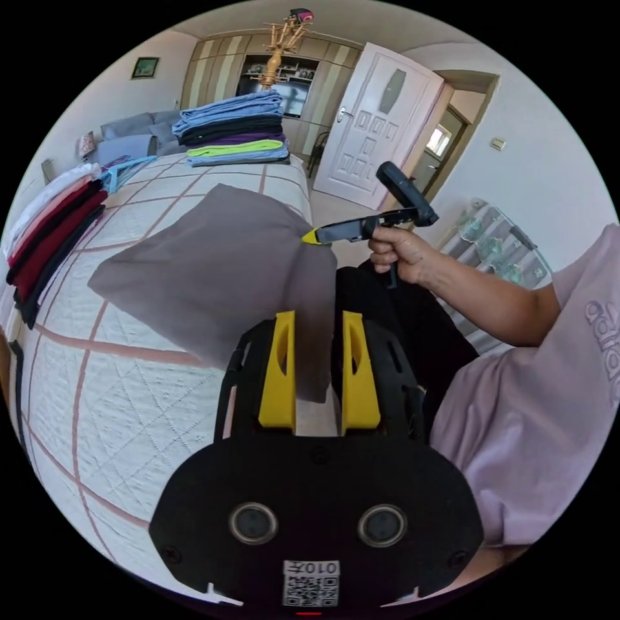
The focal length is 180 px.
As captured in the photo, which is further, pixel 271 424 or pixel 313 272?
pixel 313 272

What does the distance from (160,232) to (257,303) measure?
227 millimetres

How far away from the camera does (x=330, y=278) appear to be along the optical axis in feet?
0.816

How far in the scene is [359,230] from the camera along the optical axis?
239 mm

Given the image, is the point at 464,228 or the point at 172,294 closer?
the point at 172,294

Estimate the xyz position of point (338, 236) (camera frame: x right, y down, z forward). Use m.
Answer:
(0.040, -0.120, 0.254)

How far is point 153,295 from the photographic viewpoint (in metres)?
0.164

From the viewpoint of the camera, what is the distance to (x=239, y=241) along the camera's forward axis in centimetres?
23.9

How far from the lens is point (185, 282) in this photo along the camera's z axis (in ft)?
0.605

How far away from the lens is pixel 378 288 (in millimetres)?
298

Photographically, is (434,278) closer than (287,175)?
Yes

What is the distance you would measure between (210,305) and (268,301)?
66 millimetres

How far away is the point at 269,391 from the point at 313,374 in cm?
10.4

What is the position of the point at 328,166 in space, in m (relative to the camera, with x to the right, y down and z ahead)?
(0.189, -1.709, 1.645)

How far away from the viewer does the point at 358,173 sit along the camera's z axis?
66.40 inches

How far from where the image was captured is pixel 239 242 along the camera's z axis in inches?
9.35

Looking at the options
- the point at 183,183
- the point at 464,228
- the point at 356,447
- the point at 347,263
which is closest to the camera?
the point at 356,447

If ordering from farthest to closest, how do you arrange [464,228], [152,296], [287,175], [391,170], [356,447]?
1. [464,228]
2. [287,175]
3. [391,170]
4. [152,296]
5. [356,447]

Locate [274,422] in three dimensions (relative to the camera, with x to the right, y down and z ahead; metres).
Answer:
(-0.014, 0.040, 0.062)

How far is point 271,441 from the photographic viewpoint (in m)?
0.050

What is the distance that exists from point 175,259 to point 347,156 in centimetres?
223.1

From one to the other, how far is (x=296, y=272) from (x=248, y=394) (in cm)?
18.9

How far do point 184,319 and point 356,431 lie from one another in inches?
7.40
